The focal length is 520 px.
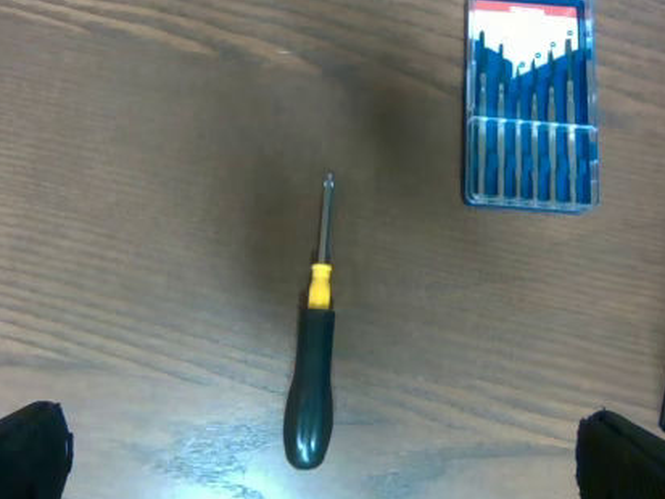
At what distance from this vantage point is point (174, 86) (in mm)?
295

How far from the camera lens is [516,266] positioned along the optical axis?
28.5cm

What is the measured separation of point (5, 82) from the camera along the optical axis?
0.955 ft

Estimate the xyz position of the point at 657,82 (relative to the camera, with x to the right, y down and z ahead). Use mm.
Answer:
(192, -98, 309)

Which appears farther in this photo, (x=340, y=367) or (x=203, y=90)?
(x=203, y=90)

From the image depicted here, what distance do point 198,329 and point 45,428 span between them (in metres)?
0.185

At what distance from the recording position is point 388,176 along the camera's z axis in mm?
291

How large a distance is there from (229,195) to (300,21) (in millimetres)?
112

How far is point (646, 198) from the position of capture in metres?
0.295

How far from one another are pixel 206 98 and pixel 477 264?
17.6 centimetres

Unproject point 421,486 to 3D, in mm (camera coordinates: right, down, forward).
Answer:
(44, 120, 262)

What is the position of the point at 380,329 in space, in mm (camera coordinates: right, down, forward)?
(25, 42, 275)

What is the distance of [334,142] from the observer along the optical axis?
29.3cm

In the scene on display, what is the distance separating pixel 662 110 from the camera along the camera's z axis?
306 millimetres

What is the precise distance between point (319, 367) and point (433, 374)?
0.204ft

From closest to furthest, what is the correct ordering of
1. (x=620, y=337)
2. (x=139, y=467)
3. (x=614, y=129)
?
(x=139, y=467) < (x=620, y=337) < (x=614, y=129)

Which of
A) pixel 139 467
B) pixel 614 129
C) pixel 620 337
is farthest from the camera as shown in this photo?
pixel 614 129

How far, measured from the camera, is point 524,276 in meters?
0.284

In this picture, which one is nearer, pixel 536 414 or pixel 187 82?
pixel 536 414

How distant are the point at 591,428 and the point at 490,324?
0.191 m

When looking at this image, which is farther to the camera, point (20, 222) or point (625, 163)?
point (625, 163)

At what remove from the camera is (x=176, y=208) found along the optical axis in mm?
282

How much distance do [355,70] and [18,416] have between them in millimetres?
262
